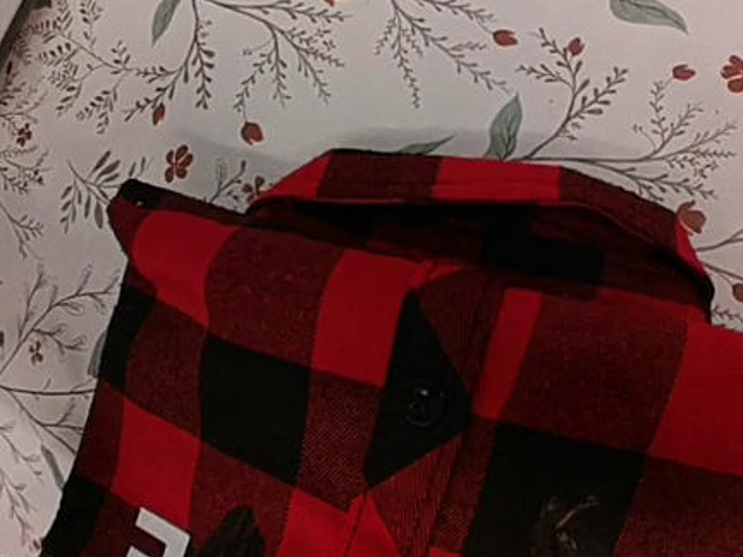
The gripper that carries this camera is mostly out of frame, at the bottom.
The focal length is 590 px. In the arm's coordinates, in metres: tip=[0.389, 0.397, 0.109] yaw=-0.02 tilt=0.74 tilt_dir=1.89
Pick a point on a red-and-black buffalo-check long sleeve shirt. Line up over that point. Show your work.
Red-and-black buffalo-check long sleeve shirt: at (398, 355)
Spot straight below the gripper: (453, 481)
Offset right in the image ≈ -0.014 m
Offset up in the image ≈ 0.034 m
Image right, in the arm's axes = (cos(yaw), sin(yaw)) = (cos(-0.02), sin(-0.02)) = (1.000, -0.020)
Image up, in the arm's axes = (-sin(yaw), cos(yaw)) = (0.020, 1.000)
Move = offset right · image right + offset up · image up = -0.014 · (1.000, -0.020) + 0.034 · (0.020, 1.000) = (-0.013, 0.034) m
Goal = tip + move = (0.389, 0.397) + (-0.013, 0.034) = (0.376, 0.431) m
Distance to move = √((-0.013)² + 0.034²) = 0.036 m
Lined up to begin with (within 0.02 m)? 0.036 ≥ 0.02, so no
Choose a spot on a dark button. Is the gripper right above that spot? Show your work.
Dark button: at (425, 406)
Spot straight below the gripper: (453, 481)
Offset right in the image ≈ -0.006 m
Offset up in the image ≈ 0.020 m
Image right, in the arm's axes = (cos(yaw), sin(yaw)) = (cos(-0.02), sin(-0.02)) = (1.000, -0.020)
Image up, in the arm's axes = (-sin(yaw), cos(yaw)) = (0.020, 1.000)
Move = offset right · image right + offset up · image up = -0.006 · (1.000, -0.020) + 0.020 · (0.020, 1.000) = (-0.006, 0.020) m
Goal = tip + move = (0.389, 0.397) + (-0.006, 0.020) = (0.383, 0.417) m
Distance to move = √((-0.006)² + 0.020²) = 0.021 m
Lined up (within 0.02 m)? 0.021 ≥ 0.02, so no
